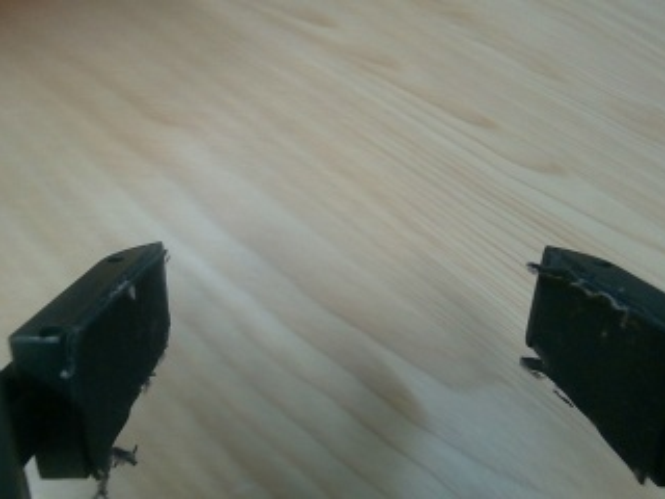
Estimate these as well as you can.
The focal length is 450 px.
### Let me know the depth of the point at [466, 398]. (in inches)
5.1 inches

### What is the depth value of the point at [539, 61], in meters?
0.228 meters

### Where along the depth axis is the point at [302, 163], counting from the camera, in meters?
0.159 meters

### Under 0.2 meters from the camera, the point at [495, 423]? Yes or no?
yes

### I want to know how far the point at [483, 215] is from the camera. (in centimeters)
16.7 centimeters

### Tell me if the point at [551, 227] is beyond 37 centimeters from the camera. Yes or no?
no

